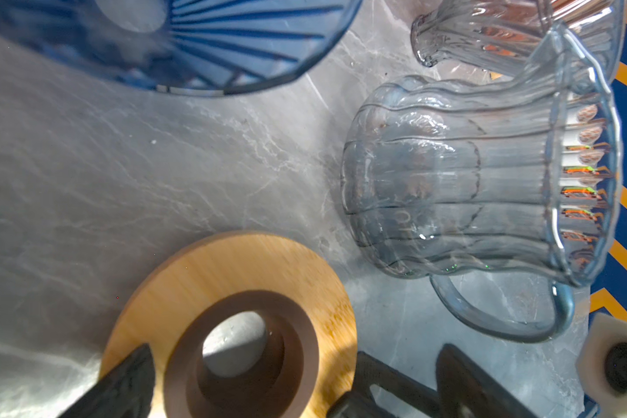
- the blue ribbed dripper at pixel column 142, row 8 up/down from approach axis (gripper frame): up by 9.7 centimeters
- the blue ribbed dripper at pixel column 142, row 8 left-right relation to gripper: left
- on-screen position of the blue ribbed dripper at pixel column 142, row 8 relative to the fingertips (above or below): above
